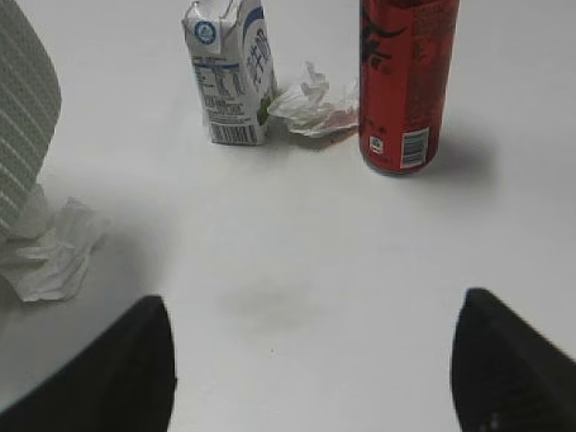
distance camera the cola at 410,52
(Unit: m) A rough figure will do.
Roughly 0.34 metres.
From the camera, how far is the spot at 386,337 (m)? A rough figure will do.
It's 0.35 metres away.
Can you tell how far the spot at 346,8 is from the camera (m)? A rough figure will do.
Maybe 0.55 metres.
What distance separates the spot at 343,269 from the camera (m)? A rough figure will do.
0.38 metres, roughly.
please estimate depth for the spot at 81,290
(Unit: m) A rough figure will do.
Depth: 0.39 metres.
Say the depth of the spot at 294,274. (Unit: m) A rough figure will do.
Somewhere near 0.38 metres.
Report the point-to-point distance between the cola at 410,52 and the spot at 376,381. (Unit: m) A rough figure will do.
~0.18 metres
